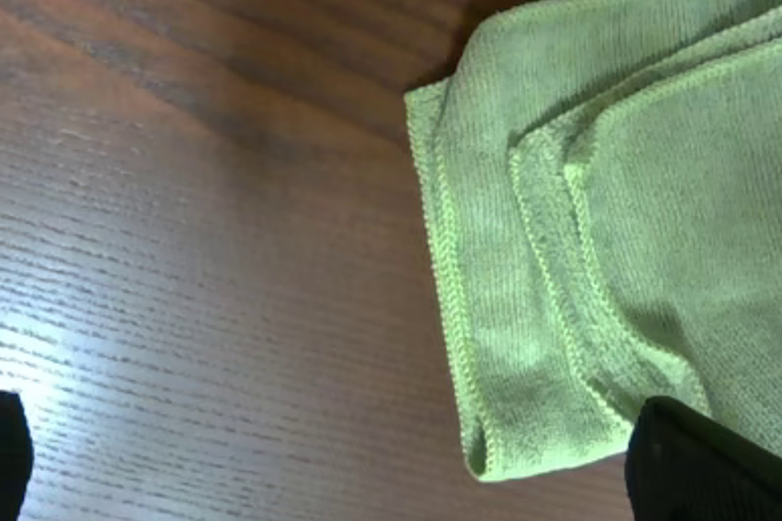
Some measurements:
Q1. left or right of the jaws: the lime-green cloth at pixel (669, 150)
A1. right

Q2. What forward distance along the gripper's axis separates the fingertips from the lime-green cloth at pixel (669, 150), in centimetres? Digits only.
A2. 12.6

